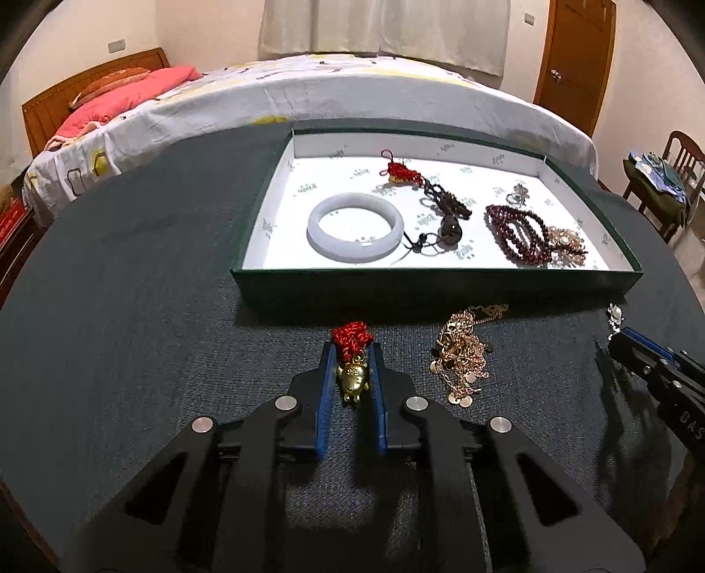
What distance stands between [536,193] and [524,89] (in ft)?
6.915

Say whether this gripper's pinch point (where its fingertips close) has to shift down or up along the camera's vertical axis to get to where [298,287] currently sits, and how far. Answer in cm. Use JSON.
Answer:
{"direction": "up", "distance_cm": 3.4}

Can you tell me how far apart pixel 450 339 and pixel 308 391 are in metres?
0.082

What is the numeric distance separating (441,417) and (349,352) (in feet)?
0.203

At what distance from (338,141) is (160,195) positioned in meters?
0.213

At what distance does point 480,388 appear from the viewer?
4.84 inches

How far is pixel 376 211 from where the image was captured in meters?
0.209

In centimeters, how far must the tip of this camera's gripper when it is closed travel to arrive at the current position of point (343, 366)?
1.0

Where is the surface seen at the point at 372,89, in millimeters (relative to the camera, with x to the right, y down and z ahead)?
(38, -384, 434)

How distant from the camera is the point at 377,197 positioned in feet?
0.684

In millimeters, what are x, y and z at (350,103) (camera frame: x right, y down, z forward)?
(-5, -358, 450)

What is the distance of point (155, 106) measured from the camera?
445mm

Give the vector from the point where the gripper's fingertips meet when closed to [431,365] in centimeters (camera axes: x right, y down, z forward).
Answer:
(4.1, 0.7, 0.2)

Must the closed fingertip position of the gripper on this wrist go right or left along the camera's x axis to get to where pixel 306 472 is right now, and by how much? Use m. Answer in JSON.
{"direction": "left", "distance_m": 0.020}

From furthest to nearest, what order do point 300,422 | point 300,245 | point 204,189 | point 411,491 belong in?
point 204,189
point 300,245
point 411,491
point 300,422

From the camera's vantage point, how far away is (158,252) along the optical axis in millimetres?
182

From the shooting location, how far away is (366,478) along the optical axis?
97mm

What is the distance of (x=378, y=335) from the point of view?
14.3 centimetres

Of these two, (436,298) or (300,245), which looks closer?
(436,298)

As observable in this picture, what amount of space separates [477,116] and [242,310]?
57.5 centimetres

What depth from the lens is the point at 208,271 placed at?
6.69 inches

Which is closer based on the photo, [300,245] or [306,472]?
[306,472]

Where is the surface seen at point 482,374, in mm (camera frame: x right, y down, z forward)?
(69, 48, 128)

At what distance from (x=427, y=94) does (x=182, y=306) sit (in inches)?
21.63

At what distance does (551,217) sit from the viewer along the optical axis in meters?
0.228

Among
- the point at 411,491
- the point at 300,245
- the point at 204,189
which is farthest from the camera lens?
the point at 204,189

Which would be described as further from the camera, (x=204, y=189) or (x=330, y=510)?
(x=204, y=189)
